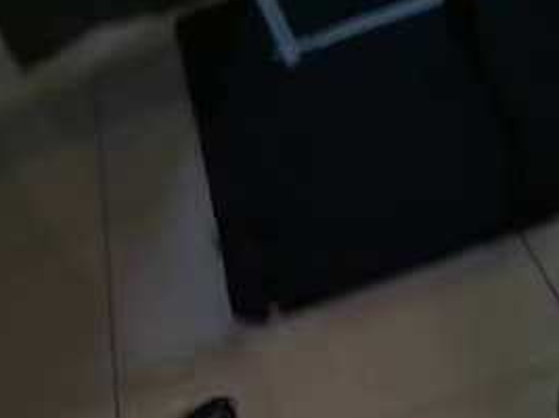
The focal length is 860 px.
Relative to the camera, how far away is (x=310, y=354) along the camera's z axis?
3.356ft

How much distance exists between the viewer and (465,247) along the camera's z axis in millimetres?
1062

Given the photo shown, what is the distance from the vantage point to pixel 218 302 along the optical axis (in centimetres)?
114.7

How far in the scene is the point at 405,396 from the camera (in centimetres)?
93.1

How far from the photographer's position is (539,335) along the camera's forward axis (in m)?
0.931

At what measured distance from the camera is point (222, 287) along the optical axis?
1164mm

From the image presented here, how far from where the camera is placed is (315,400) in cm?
96.9

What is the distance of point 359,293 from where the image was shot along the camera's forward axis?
3.503ft
